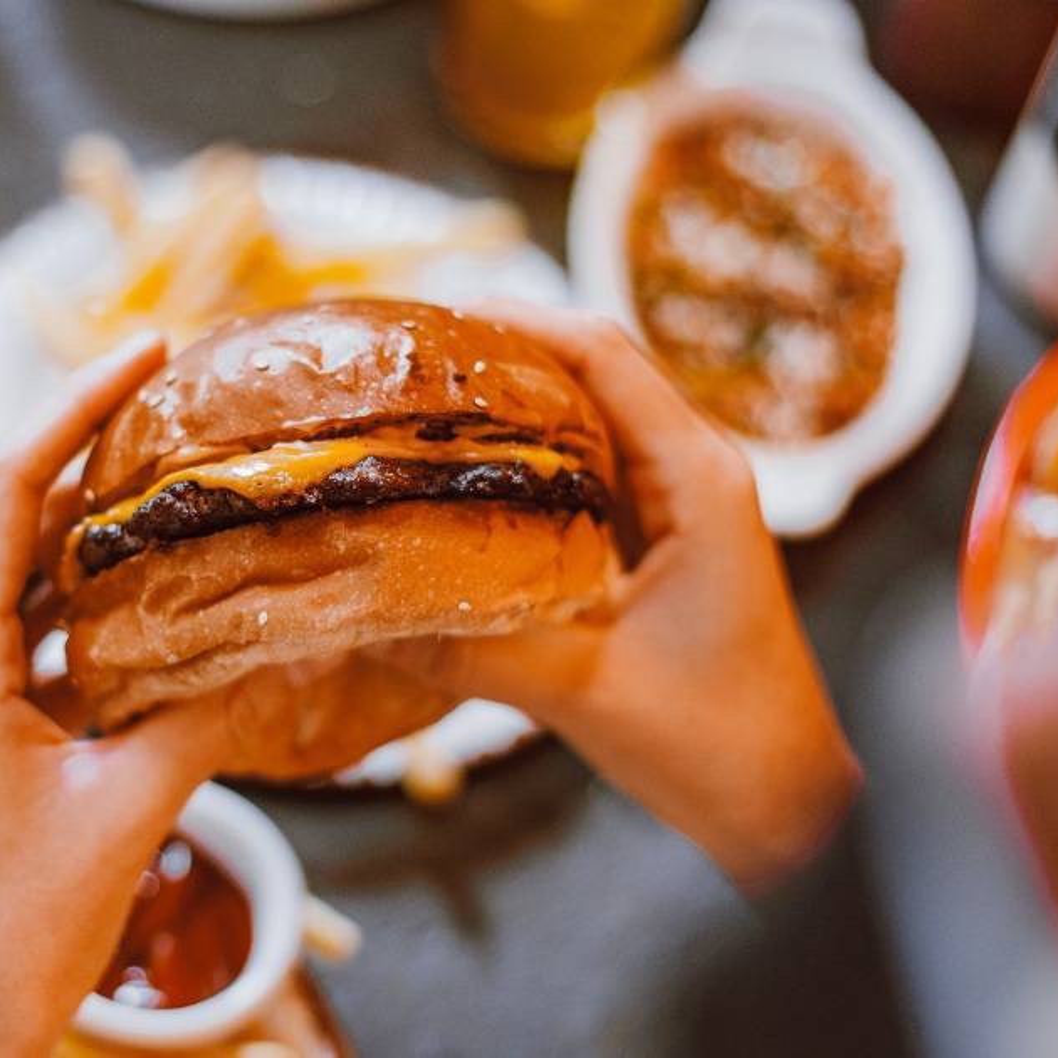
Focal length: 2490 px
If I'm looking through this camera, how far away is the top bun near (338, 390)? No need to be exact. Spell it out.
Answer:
Fifty-one centimetres.
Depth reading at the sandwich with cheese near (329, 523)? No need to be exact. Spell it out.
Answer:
Fifty-one centimetres.
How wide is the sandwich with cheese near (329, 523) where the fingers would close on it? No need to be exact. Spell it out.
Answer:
Twelve centimetres.
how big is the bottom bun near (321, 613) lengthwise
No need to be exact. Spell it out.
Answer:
Twelve centimetres.
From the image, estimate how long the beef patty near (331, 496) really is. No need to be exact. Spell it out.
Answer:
Eleven centimetres.
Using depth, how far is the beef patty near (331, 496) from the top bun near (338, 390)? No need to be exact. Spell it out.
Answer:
Three centimetres.
